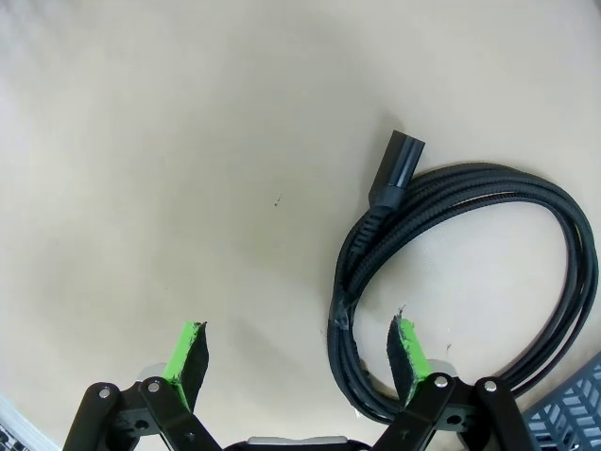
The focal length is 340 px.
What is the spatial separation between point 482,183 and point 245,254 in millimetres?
116

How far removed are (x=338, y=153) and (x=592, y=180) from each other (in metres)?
0.148

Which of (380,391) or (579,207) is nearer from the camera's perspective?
(579,207)

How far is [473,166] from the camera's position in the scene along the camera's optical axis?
0.462 feet

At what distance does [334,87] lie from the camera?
136mm

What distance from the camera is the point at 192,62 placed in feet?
0.439

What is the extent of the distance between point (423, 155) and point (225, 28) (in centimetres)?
10.4

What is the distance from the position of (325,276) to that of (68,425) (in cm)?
29.1

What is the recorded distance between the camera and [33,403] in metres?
0.224

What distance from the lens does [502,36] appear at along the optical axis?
0.123 meters

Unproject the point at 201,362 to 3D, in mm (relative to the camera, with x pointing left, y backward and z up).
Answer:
(43, -135, -59)

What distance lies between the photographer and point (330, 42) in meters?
0.130

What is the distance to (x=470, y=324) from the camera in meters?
0.172

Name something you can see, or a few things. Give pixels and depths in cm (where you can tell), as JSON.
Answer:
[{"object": "coiled cable", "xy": [472, 273]}, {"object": "plug", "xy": [398, 169], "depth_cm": 12.9}]

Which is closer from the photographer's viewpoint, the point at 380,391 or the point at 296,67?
the point at 296,67

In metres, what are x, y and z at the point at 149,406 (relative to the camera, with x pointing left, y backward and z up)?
(0.047, -0.088, -0.055)

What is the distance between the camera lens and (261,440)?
0.082 metres

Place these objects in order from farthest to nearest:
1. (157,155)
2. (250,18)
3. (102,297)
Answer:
(102,297) > (157,155) > (250,18)
